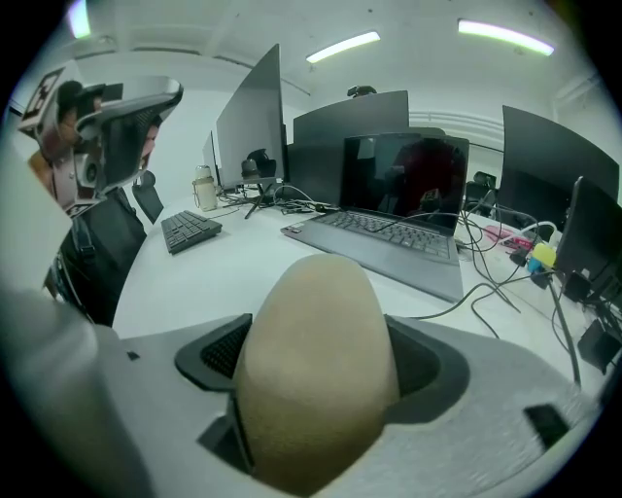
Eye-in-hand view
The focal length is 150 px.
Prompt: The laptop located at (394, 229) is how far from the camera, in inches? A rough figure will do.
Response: 11 in

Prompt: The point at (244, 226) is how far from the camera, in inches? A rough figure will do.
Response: 14 in

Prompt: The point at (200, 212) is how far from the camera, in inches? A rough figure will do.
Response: 22 in

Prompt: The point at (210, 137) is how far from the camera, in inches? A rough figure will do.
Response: 27 in

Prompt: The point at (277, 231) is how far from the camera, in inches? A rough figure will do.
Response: 13 in

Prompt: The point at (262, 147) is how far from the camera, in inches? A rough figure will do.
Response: 14 in

